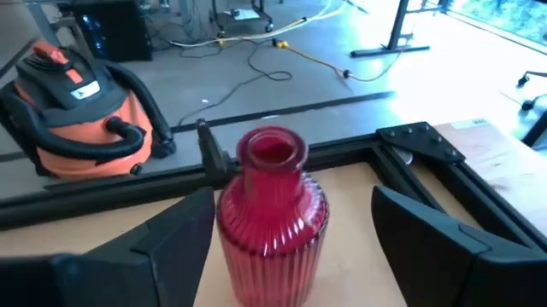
To reach the pink bottle vase at (272, 212), does the black frame rail at (97, 195) need to go left or right, judging by the image?
=> right
The black frame rail at (97, 195) stays put; to reach it, must the pink bottle vase at (272, 212) move farther from the camera or closer to it?
=> farther
Considering only down and up in the image, which one backs the gripper off from the pink bottle vase at (272, 212)?
=> up
